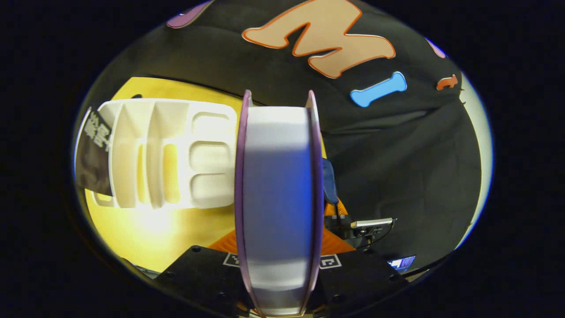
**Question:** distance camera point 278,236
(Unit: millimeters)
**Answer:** Approximately 73mm.

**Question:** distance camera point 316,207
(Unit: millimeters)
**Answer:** Approximately 76mm.

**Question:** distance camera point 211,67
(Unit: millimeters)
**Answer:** Approximately 286mm.

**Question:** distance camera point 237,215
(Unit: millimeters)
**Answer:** Approximately 70mm.

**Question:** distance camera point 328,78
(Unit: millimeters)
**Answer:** Approximately 360mm.

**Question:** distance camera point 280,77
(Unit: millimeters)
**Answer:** Approximately 369mm.

